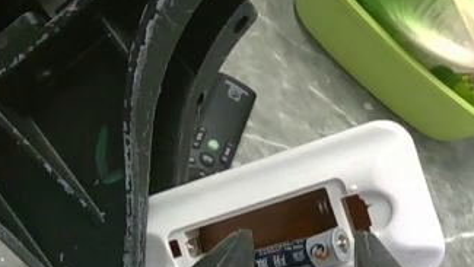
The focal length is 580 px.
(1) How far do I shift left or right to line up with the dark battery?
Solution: 0.007m right
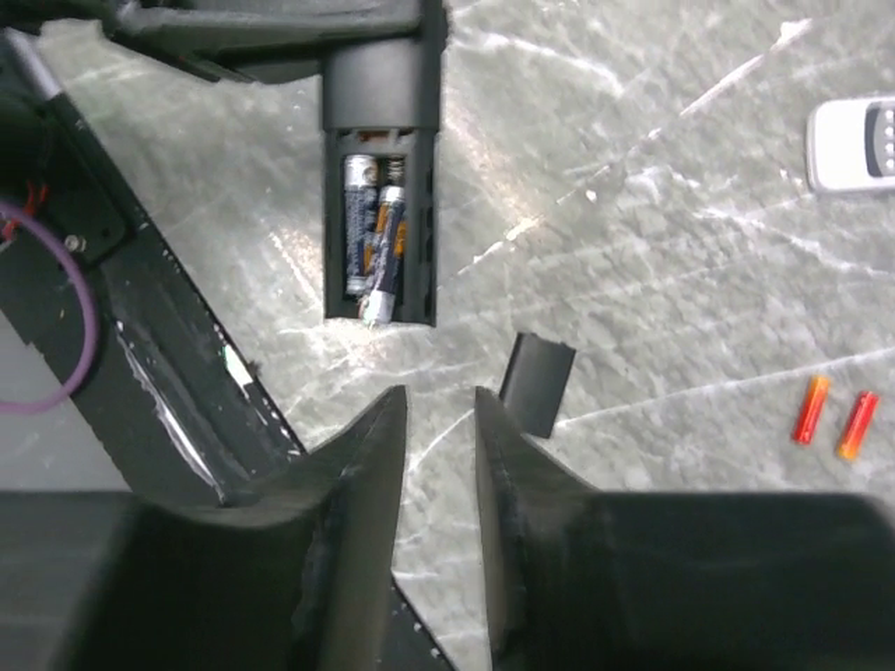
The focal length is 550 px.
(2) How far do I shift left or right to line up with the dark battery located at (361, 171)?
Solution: 0.025m left
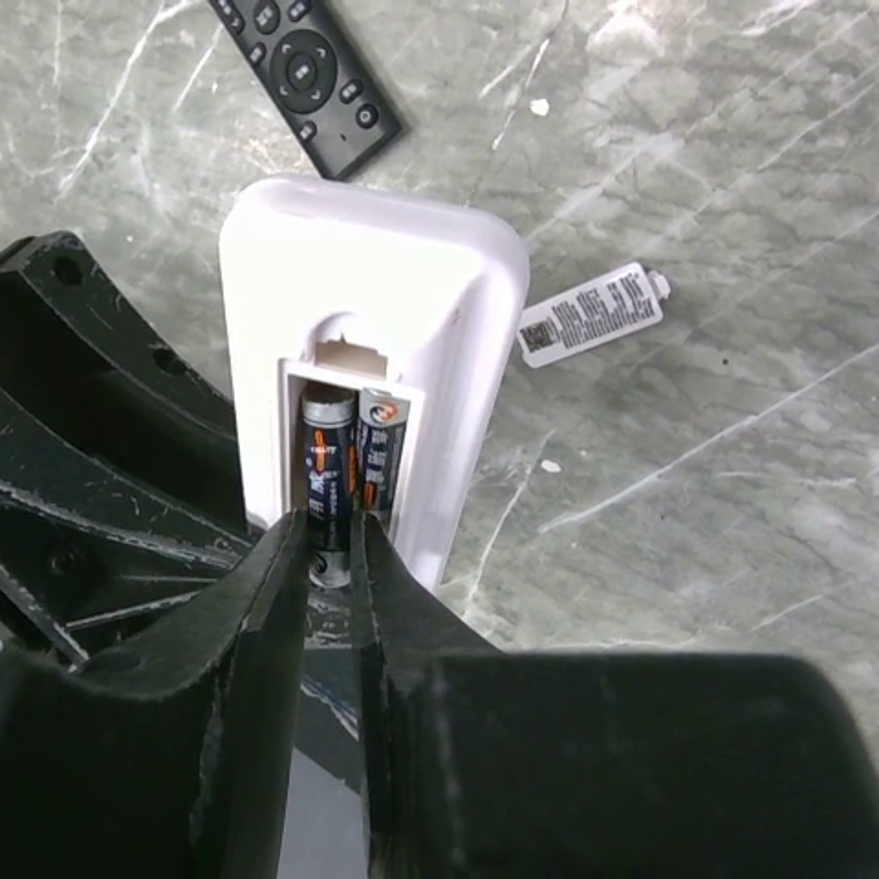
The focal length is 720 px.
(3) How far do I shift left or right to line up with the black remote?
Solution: 0.012m left
